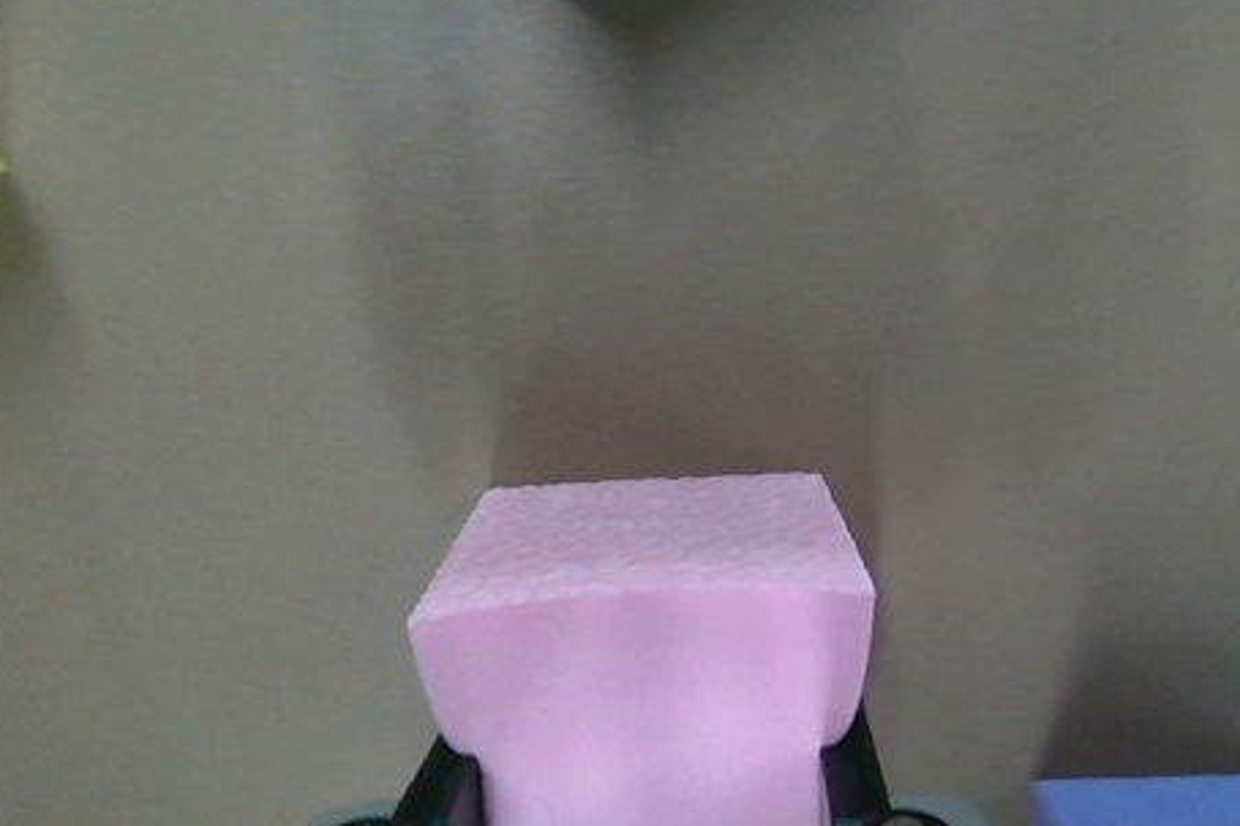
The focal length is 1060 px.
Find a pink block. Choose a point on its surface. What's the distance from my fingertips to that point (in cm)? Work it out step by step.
Where the fingertips would meet: pixel (658, 742), depth ≈ 16.4 cm
Pink block: pixel (641, 652), depth ≈ 13.2 cm
Forward = object depth - fingertip depth = 13.2 - 16.4 = -3.2 cm
Right of the fingertips ≈ 0.0 cm
Down from the fingertips ≈ -2.3 cm
Total distance = √(forward² + right² + down²) = √((-3.2)² + 0.0² + (-2.3)²) = 3.9 cm
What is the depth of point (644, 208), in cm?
18.3
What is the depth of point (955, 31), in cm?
18.0
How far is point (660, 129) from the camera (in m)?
0.181
